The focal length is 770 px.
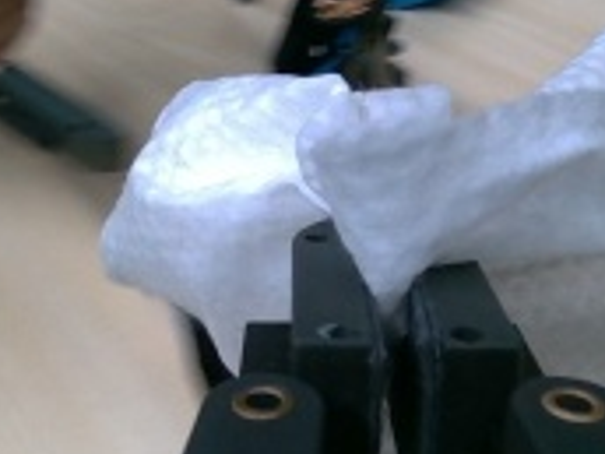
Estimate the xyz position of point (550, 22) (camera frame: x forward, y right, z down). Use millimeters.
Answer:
(284, 92, -76)

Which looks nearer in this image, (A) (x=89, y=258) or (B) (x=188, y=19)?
(A) (x=89, y=258)

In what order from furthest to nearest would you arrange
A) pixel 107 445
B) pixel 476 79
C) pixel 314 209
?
pixel 476 79
pixel 107 445
pixel 314 209

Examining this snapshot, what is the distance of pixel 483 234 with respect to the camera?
9.5 centimetres

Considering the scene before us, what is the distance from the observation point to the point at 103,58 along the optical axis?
0.370 m

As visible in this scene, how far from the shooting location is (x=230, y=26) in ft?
1.148

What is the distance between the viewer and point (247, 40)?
0.339 metres

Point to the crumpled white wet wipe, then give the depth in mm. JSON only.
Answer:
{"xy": [430, 174], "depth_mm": 89}

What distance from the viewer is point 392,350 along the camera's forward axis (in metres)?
0.092

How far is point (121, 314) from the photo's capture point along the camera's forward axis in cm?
25.8

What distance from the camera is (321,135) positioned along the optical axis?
8.8 cm

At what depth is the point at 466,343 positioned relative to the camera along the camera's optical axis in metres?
0.073

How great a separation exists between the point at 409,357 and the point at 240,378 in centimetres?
2.2

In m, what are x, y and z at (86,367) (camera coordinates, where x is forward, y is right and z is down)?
(0.248, -0.070, 0.046)

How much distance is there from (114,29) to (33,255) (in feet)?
0.471

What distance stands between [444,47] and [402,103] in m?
0.217

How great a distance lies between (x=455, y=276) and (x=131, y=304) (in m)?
0.187

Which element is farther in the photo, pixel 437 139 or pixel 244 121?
pixel 244 121
